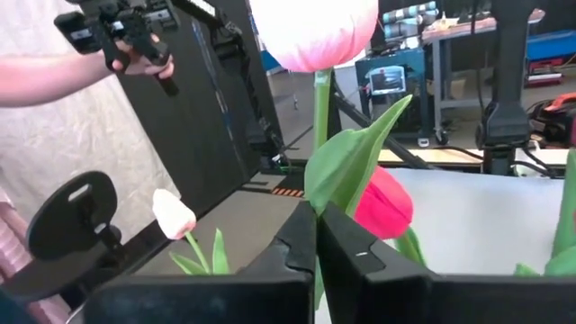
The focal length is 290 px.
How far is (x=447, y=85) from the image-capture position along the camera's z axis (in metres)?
2.76

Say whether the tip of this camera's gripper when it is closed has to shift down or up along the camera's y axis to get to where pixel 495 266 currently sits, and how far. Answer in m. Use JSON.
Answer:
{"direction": "down", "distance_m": 0.137}

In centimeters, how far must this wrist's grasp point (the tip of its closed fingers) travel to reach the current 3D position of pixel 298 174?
78.5

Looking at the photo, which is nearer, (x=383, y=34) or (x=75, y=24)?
(x=75, y=24)

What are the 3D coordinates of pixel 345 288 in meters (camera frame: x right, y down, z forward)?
(0.013, 0.030, 0.069)

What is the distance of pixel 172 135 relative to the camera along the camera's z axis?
7.244ft

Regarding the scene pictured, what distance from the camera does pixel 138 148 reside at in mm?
1964

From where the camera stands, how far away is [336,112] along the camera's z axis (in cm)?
72.3

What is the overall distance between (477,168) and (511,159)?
7.8 cm

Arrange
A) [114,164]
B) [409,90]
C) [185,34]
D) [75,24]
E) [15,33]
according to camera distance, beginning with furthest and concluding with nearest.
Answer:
[409,90] > [185,34] > [114,164] > [15,33] > [75,24]

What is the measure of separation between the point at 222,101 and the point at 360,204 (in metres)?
2.67

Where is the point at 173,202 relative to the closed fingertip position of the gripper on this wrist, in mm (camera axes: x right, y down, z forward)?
(-116, 17, 153)

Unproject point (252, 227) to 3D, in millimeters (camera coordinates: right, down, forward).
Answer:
(-266, 459, 2110)

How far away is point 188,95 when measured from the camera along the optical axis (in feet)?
7.67

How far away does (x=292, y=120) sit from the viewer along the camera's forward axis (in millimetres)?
4099

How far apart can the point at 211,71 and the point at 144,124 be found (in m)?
0.82

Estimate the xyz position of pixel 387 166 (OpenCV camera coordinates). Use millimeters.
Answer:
(257, 8, 759)

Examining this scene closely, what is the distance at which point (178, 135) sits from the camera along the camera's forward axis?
2.26 metres

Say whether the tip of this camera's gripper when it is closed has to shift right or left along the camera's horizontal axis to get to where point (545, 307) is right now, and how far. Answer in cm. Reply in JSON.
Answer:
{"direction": "right", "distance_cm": 2.1}

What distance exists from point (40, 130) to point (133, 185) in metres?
0.60

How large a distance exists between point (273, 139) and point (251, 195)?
1.77 metres

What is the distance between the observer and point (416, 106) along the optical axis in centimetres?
272.9

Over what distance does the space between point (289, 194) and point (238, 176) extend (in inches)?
26.09

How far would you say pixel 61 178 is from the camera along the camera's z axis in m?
1.59

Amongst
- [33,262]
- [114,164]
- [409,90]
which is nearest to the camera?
[33,262]

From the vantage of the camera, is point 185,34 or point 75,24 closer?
point 75,24

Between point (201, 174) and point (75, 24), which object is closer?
point (75, 24)
